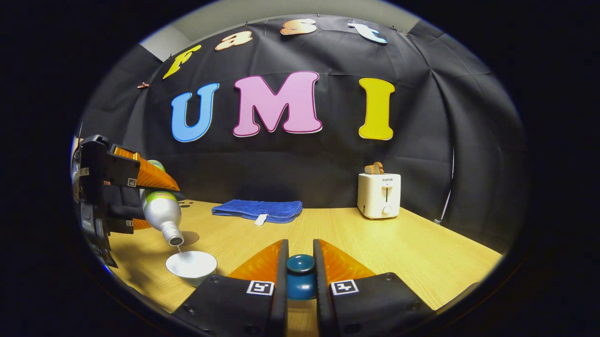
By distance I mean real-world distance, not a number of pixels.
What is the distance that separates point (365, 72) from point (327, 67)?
0.555 ft

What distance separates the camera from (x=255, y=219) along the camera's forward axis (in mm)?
516

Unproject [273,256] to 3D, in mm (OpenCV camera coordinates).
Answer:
(-21, 80, 104)

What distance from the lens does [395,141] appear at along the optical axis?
0.570 meters

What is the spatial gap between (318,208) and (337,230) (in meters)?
0.279

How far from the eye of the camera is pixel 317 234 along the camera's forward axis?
388 mm

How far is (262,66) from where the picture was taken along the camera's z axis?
0.557 metres

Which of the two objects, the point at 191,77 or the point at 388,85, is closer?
the point at 388,85

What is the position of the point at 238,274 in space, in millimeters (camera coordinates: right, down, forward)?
(-40, 77, 72)

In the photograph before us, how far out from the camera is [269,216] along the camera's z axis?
20.57 inches

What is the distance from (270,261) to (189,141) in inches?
31.50

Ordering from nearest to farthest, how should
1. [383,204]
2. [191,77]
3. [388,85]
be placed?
[383,204]
[388,85]
[191,77]

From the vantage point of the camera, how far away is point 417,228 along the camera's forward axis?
317 millimetres

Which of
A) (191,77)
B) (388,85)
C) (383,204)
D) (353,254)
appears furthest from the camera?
(191,77)

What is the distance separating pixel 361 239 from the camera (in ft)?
1.065

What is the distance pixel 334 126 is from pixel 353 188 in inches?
12.54

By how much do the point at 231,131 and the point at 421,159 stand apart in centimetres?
84.8

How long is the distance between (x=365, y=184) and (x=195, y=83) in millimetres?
999

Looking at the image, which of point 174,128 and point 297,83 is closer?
point 297,83

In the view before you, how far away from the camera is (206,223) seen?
42.9 cm

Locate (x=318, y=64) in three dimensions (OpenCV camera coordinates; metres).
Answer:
(0.081, -0.527, 0.540)

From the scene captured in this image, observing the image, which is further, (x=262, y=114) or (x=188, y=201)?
(x=188, y=201)

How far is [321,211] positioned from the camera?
63.4 centimetres
